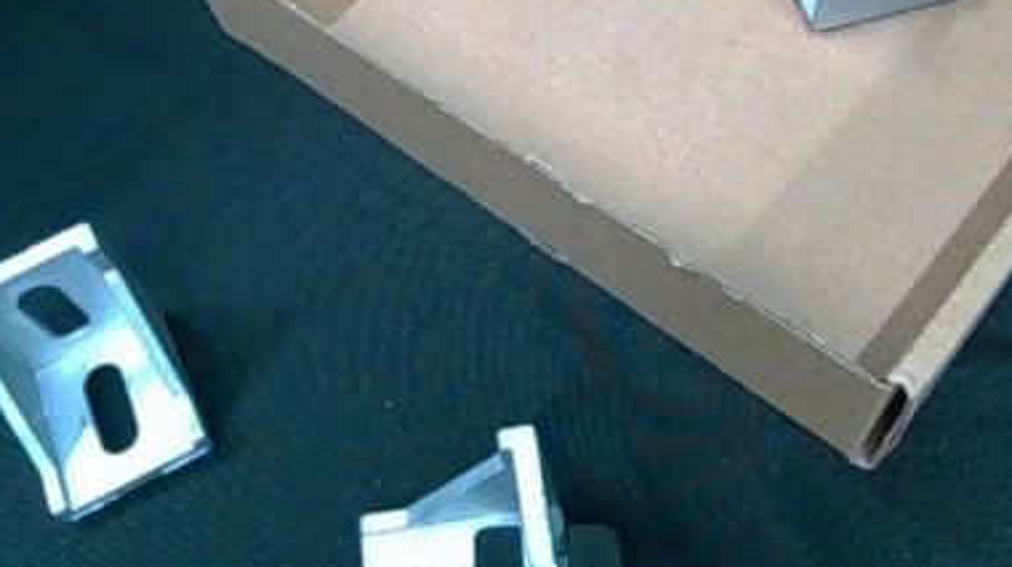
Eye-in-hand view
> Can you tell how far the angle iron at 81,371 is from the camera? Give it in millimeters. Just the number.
231
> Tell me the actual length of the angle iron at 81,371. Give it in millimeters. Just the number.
54
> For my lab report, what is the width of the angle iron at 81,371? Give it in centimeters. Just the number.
3.6
